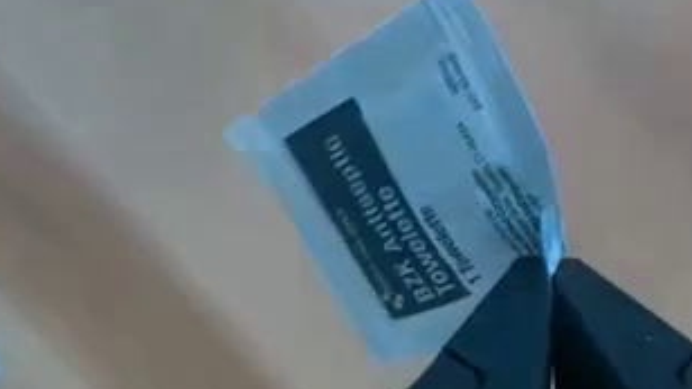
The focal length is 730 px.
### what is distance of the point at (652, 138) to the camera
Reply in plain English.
Estimated at 18.7 centimeters.

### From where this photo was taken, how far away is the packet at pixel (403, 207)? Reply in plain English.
11.3 centimeters.

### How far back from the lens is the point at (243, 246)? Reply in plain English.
The camera is 20.9 centimeters from the point at (243, 246).

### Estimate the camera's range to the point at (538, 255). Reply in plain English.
Roughly 10.5 centimeters from the viewpoint.

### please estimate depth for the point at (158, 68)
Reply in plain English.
I'd estimate 20.8 centimeters.

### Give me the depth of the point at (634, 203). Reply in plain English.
About 19.0 centimeters from the camera.

